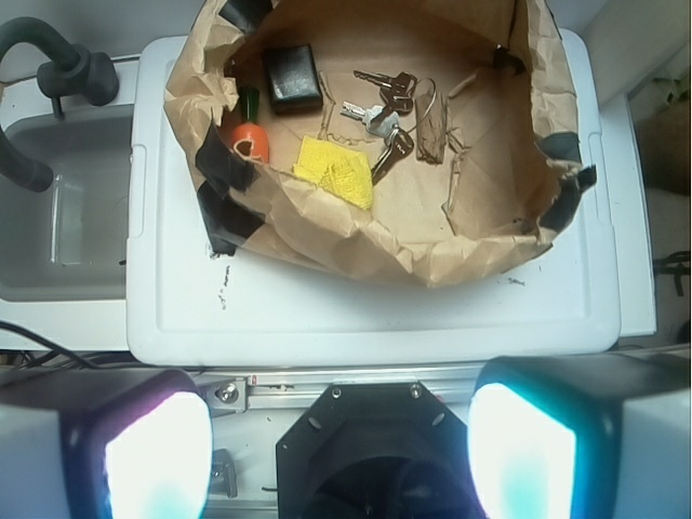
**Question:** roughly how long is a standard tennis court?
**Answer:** A tennis court is about 23.8 metres long.

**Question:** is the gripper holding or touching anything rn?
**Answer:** No, it looks empty.

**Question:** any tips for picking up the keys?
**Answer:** Pinch the ring or one key head from above and lift slowly so the keys don't snag on the paper.

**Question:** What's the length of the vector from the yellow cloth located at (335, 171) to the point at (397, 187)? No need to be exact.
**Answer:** 62 millimetres

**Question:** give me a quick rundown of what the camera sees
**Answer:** An open brown paper bag with black tape on its rim sits on a white plastic lid, with keys, a yellow cloth-like item, a small black item and an orange item with a green top inside. There's a grey sink with a dark faucet on the left. Two glowing gripper fingers show at the bottom of the frame.

